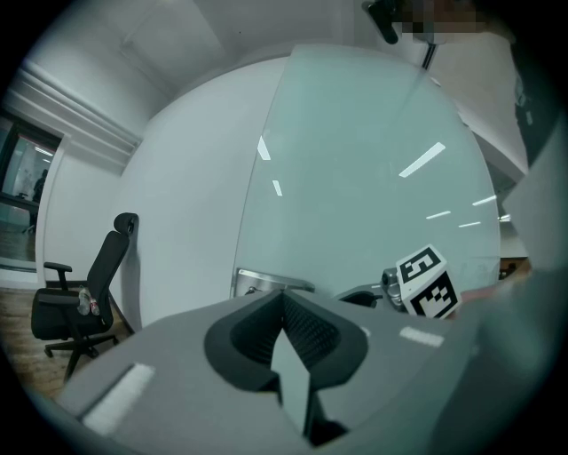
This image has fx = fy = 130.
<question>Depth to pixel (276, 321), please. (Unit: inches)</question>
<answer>~4 in.</answer>
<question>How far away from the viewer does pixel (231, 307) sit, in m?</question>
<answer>~0.07 m.</answer>
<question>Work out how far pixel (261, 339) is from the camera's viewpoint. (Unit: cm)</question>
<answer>~7 cm.</answer>
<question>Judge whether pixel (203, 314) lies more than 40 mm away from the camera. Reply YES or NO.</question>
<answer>YES.</answer>
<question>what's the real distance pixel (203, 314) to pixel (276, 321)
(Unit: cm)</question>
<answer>~6 cm.</answer>
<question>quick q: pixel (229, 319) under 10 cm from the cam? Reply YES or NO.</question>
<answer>YES.</answer>
